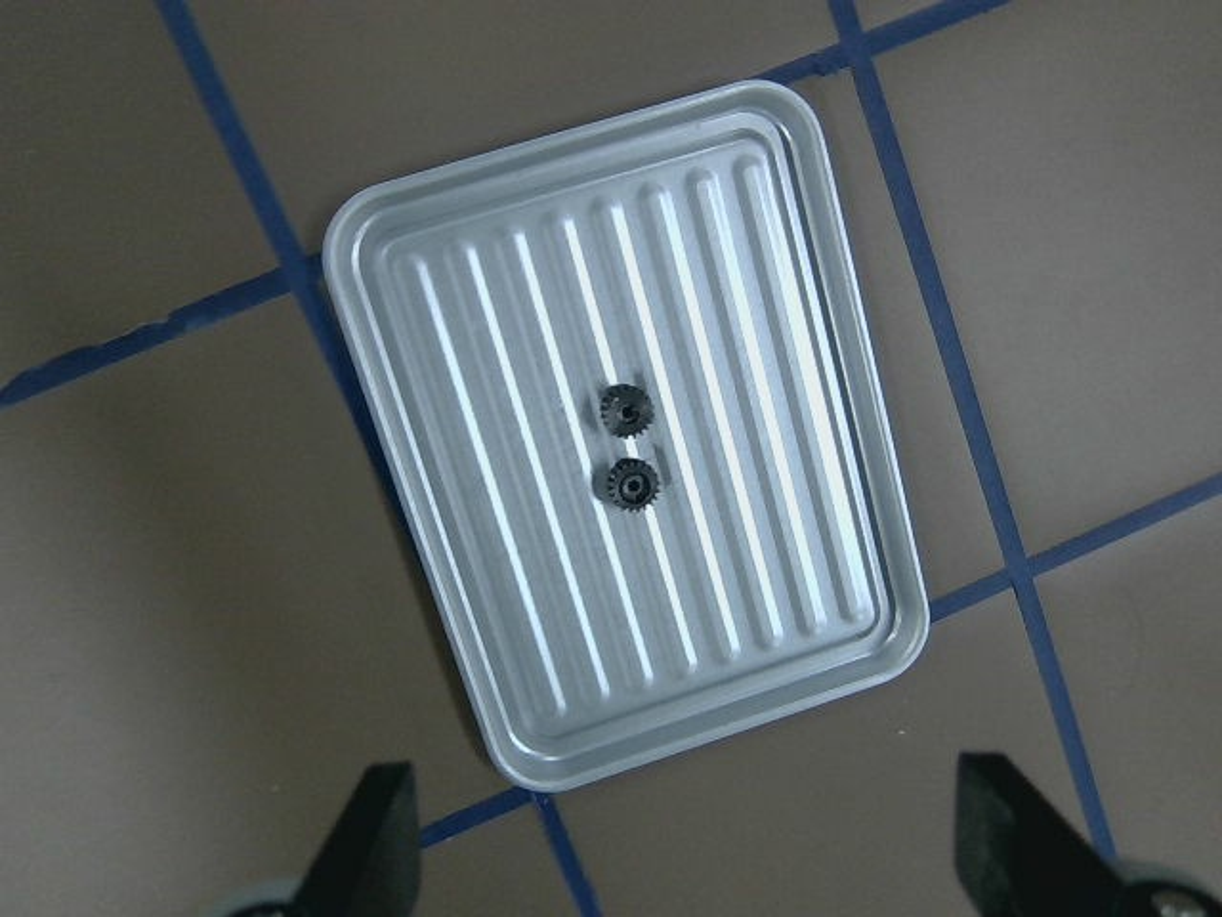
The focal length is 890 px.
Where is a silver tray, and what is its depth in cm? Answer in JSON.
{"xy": [655, 249], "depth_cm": 35.7}
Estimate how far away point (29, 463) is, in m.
0.344
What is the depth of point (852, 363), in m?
0.374
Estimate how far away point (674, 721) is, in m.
0.391
